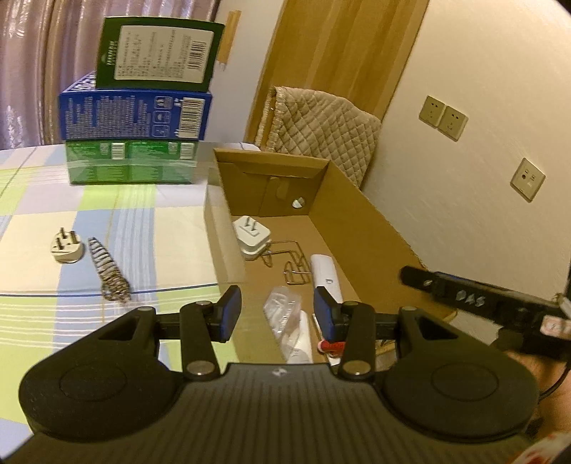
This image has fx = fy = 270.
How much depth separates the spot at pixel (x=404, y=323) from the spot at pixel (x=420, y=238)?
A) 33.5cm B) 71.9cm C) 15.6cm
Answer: B) 71.9cm
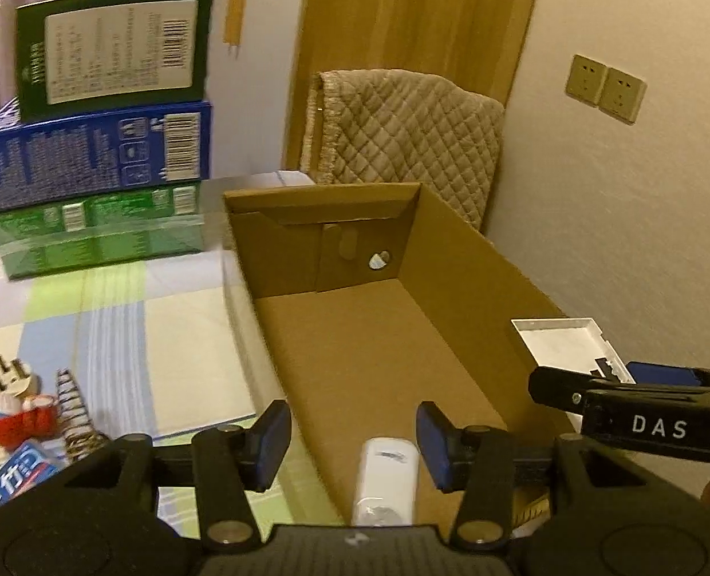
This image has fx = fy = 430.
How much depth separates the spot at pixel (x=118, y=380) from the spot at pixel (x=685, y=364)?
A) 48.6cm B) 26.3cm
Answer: B) 26.3cm
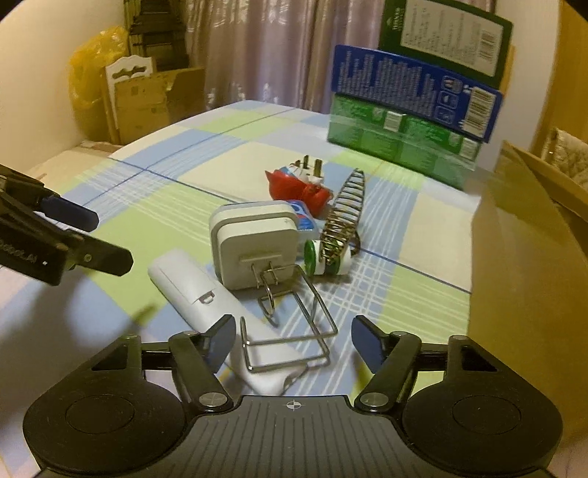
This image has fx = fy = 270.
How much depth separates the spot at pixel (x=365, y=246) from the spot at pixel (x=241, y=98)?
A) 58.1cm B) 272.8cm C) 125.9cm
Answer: C) 125.9cm
